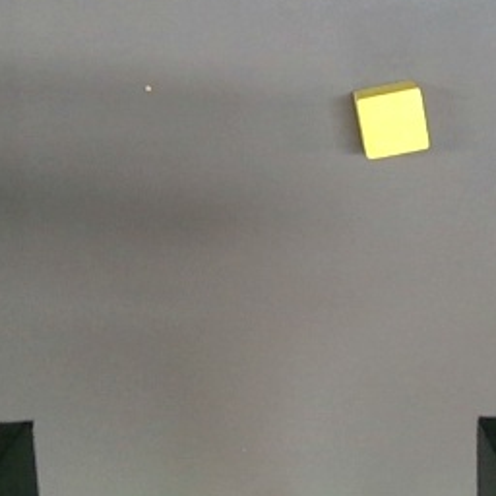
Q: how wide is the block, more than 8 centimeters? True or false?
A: False.
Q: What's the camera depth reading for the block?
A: 57.5 centimeters.
